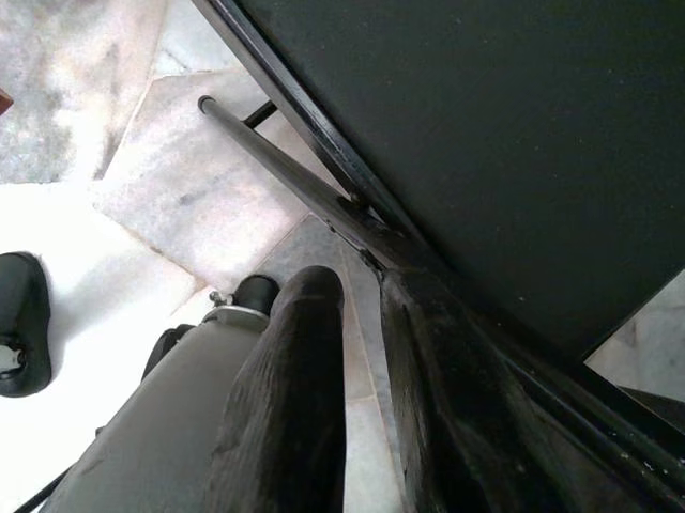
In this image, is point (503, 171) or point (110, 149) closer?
point (503, 171)

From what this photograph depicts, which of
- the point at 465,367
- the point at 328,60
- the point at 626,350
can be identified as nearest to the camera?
the point at 465,367

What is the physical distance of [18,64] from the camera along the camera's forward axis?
579 millimetres

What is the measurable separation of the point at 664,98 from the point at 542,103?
3.05 inches

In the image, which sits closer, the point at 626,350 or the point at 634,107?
the point at 634,107

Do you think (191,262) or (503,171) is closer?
(503,171)

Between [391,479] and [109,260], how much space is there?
21.78 inches

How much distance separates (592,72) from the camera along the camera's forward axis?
24.3cm

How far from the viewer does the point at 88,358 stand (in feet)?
2.052

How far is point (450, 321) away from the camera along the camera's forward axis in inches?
2.83

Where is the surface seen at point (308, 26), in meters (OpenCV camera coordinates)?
(-0.017, -0.120, 0.225)

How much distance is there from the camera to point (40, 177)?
23.29 inches

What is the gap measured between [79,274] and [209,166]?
24.3 cm

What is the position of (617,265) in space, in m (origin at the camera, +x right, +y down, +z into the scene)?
(0.163, 0.007, 0.254)

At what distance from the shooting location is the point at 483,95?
236 millimetres

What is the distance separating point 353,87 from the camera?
9.06 inches

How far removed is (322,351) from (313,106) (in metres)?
0.196

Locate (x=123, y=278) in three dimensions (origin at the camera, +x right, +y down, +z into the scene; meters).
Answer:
(-0.319, 0.035, 0.628)

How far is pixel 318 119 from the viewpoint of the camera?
24.0 centimetres

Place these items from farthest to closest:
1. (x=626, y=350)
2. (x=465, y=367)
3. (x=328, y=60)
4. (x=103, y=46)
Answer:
(x=626, y=350) → (x=103, y=46) → (x=328, y=60) → (x=465, y=367)

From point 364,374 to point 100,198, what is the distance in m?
0.465

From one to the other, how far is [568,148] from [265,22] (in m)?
0.181

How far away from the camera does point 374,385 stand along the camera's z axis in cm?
67.5
